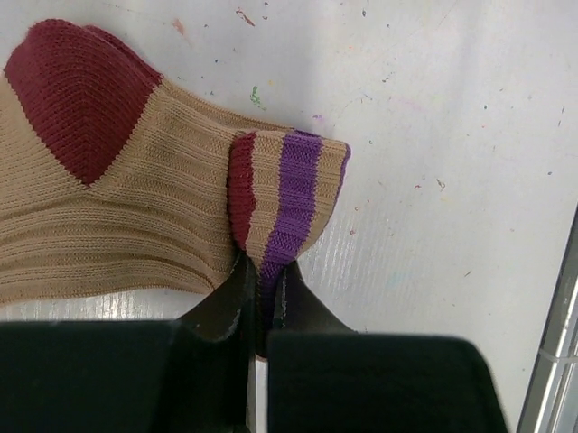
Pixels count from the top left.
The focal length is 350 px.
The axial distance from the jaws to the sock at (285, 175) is 1 centimetre.
